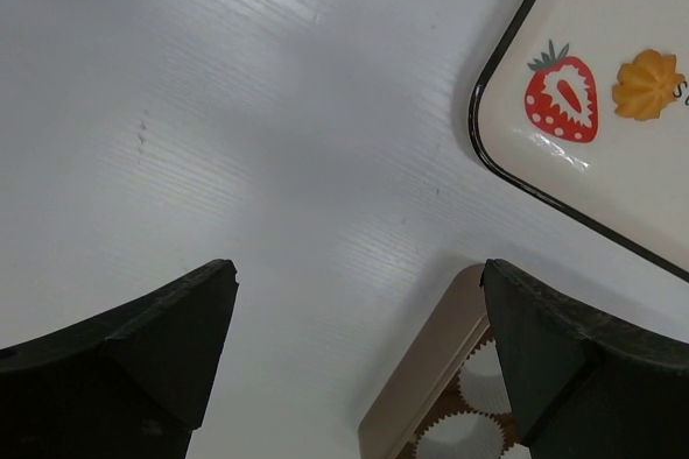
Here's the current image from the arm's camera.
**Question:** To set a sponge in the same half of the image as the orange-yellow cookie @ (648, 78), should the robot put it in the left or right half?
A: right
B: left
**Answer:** A

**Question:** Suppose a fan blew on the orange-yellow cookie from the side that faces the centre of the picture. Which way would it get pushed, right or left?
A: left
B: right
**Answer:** B

